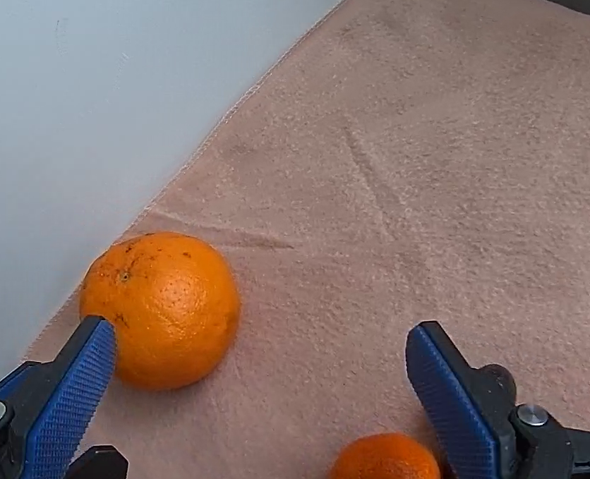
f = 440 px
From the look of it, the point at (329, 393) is 6.4 inches from the camera.
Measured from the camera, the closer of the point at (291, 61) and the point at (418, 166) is the point at (418, 166).
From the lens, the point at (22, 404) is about 2.8 inches away.
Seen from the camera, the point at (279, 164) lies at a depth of 8.7 inches.
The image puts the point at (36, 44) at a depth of 5.9 inches.
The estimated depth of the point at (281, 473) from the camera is 6.1 inches.
